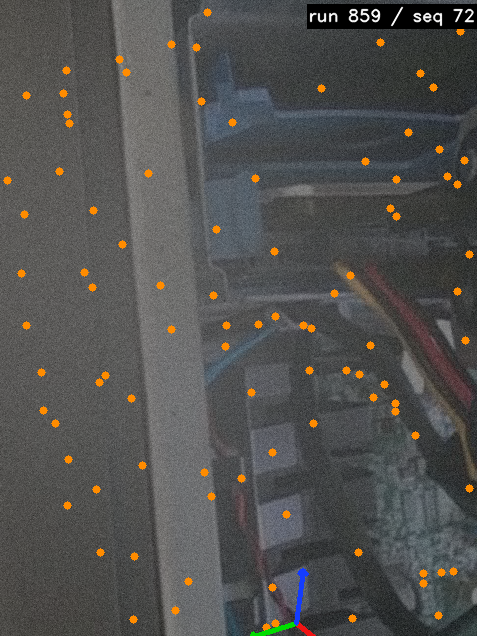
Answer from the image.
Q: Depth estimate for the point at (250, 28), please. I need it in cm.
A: That's 19.6 centimeters.
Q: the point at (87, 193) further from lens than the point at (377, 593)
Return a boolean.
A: False
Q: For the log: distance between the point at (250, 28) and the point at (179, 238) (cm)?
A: ~8.5 centimeters
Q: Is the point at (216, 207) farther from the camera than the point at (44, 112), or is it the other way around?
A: Probably the point at (216, 207).
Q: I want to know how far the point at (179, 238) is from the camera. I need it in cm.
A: I'd estimate 13.6 centimeters.
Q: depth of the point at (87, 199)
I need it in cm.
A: It's about 13.1 centimeters away.
